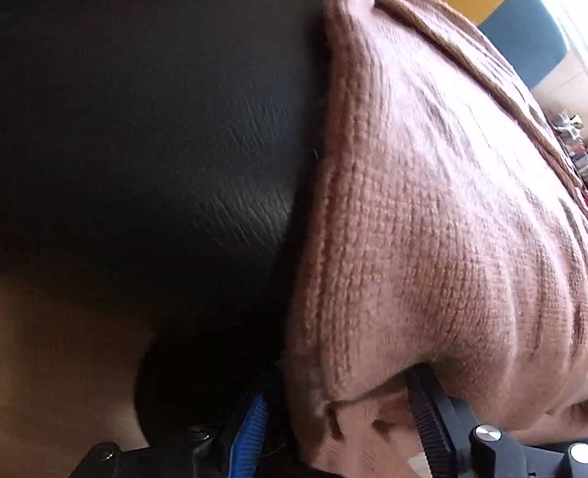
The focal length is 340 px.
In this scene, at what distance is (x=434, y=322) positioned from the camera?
0.087 meters

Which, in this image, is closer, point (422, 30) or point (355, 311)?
point (355, 311)

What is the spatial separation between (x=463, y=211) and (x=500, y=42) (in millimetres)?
1205

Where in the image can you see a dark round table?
[104, 104]

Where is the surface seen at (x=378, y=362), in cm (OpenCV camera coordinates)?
(2.2, 3.3, 8.4)

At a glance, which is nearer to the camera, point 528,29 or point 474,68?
point 474,68

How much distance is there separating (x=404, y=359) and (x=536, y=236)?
0.105 metres

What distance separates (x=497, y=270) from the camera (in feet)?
0.324

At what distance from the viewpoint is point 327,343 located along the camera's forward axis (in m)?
0.077

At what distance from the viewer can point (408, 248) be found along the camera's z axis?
8.4cm

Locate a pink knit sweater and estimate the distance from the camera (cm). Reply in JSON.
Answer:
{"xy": [448, 202], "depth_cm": 9.3}

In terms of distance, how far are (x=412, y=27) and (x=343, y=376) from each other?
9.39 inches

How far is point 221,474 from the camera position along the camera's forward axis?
62mm

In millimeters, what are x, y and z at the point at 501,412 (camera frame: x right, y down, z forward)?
(95, 81, 118)

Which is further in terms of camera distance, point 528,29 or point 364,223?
point 528,29

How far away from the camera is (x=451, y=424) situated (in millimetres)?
70

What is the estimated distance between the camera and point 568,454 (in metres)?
0.045

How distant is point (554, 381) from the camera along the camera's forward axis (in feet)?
0.404

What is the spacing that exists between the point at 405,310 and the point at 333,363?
0.024 metres
